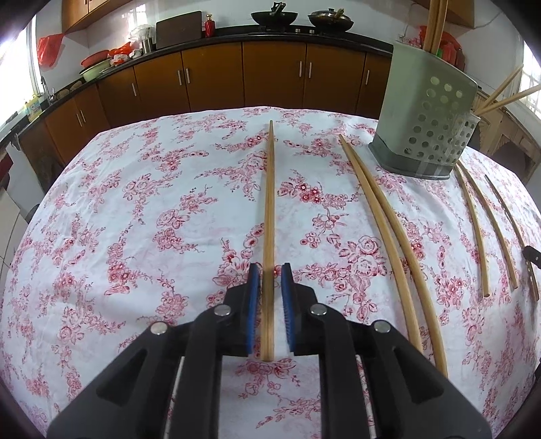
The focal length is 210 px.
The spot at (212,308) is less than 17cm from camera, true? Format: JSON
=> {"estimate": true}
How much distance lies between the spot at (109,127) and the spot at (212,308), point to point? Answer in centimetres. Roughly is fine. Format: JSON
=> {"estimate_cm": 186}
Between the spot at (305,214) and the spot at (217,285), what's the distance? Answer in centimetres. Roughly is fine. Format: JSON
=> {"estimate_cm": 8}
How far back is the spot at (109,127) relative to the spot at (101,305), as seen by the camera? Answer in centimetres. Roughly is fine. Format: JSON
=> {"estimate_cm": 107}
